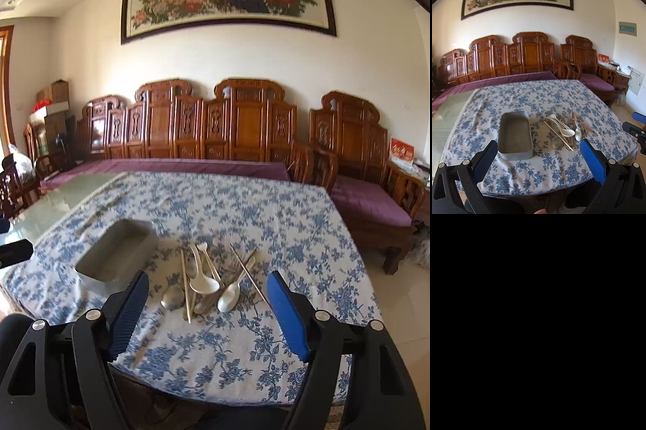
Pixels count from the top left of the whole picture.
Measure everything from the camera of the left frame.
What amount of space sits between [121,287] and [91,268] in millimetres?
117

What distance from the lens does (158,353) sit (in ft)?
0.858

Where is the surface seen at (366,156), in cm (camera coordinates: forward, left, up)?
(120.1, -116.4, 46.0)

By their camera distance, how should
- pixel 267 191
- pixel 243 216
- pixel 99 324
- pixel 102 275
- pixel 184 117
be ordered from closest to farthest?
1. pixel 99 324
2. pixel 102 275
3. pixel 243 216
4. pixel 267 191
5. pixel 184 117

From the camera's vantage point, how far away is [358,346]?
58mm

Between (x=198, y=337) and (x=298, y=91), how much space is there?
1.606 m

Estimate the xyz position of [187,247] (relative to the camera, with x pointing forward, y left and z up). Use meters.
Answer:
(0.492, 0.067, -0.079)

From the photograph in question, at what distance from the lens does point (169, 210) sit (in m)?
0.638

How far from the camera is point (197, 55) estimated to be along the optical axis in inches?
48.96

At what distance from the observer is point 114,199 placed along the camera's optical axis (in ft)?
2.347

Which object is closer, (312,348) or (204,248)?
(312,348)

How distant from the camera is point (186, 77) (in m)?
1.359

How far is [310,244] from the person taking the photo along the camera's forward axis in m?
0.493

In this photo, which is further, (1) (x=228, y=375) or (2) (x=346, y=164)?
(2) (x=346, y=164)

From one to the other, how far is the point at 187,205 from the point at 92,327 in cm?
61.2

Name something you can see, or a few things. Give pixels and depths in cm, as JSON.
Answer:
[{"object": "blue-flowered tablecloth", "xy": [292, 232], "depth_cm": 54.3}, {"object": "utensils", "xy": [209, 281], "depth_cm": 39.6}]

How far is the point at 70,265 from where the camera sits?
0.410 metres

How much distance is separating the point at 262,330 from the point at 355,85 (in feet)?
5.698
